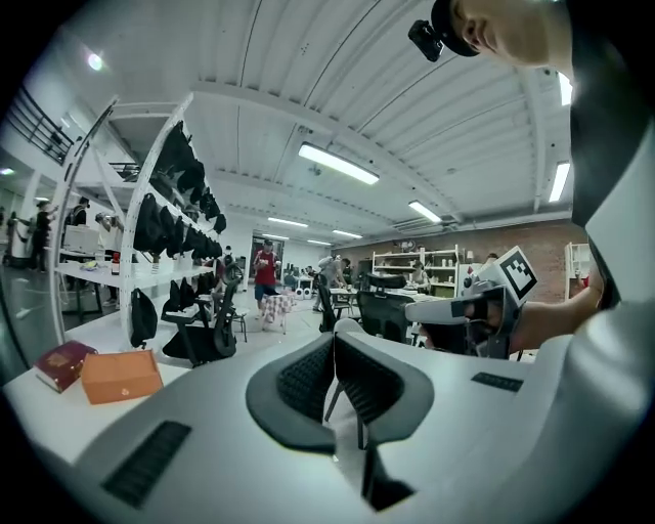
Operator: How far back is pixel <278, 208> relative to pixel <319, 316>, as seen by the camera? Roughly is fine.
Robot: About 0.8 metres further away.
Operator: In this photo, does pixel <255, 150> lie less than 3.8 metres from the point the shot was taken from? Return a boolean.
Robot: true
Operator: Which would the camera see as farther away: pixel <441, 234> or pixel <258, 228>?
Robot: Pixel <258, 228>, by depth.
